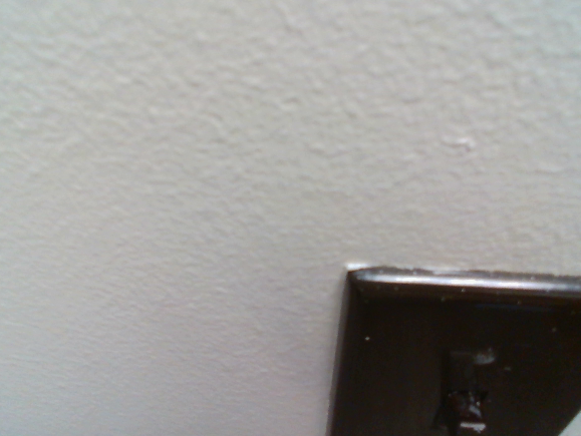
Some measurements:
depth from camera for point (144, 244)
Use a full sentence.
Point (144, 244) lies at roughly 123 millimetres from the camera.

From this vantage point, how far off is the switch plate at (406, 369)? Use a full sentence. (Use unknown if it's out of view.)
From the lens, the switch plate at (406, 369) is about 141 millimetres away.

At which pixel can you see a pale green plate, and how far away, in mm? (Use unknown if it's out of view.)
unknown

What's the distance to point (200, 385) from the camera position? Use a full sentence.
From where the picture was taken, point (200, 385) is about 166 millimetres away.

